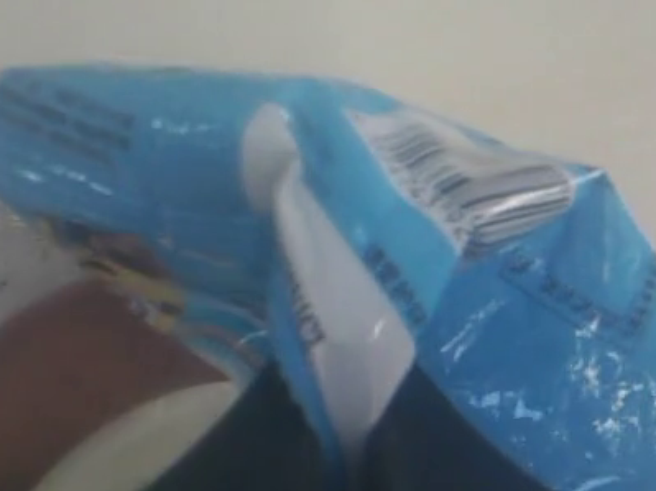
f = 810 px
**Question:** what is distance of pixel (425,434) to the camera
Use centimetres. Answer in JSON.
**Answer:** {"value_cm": 8.3}

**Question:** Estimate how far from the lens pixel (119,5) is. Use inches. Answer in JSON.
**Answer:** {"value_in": 12.5}

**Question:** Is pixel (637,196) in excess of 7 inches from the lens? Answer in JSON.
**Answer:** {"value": true}

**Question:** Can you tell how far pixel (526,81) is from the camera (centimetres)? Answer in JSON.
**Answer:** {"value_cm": 36.5}

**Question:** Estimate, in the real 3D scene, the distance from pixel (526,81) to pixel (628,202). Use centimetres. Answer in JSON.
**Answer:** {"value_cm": 7.3}

